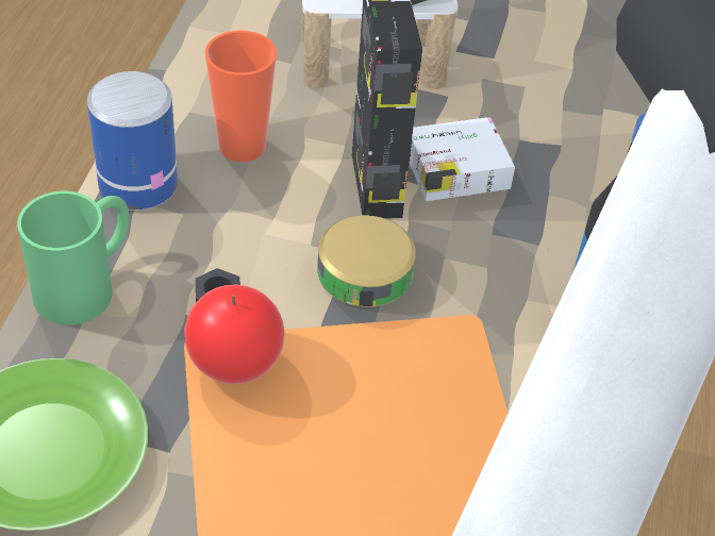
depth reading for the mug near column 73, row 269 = 99.9cm
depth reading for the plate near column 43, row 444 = 95.9cm
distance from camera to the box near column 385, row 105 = 105.1cm
